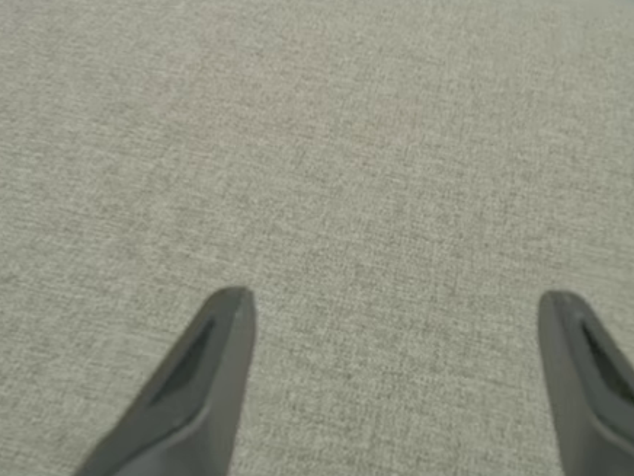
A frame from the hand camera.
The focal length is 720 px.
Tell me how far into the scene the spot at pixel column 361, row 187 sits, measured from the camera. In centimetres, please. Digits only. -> 21.8
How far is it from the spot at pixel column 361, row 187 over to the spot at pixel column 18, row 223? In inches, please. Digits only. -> 3.8
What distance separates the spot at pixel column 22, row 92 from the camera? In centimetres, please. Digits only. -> 24.8
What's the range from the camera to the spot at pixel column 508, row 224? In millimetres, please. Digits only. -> 210
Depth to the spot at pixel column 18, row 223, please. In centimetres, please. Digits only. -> 20.1
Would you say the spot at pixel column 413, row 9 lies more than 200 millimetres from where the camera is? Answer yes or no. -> Yes.
